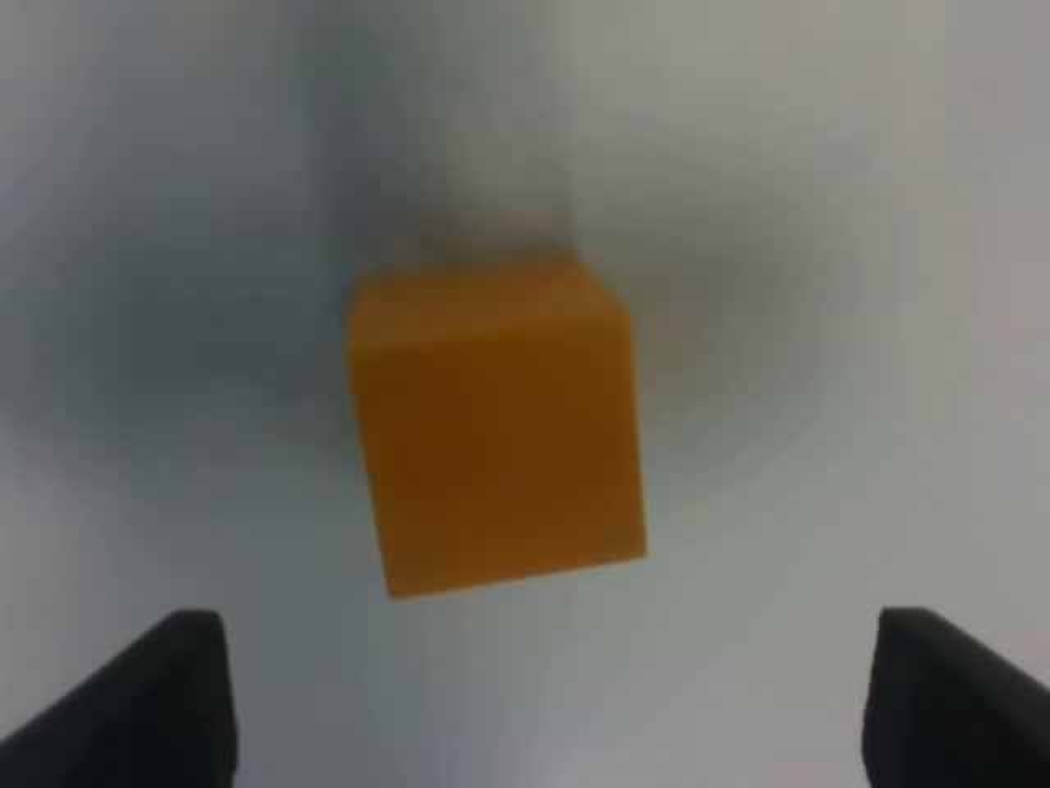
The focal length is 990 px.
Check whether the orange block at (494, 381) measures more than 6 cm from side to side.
No.
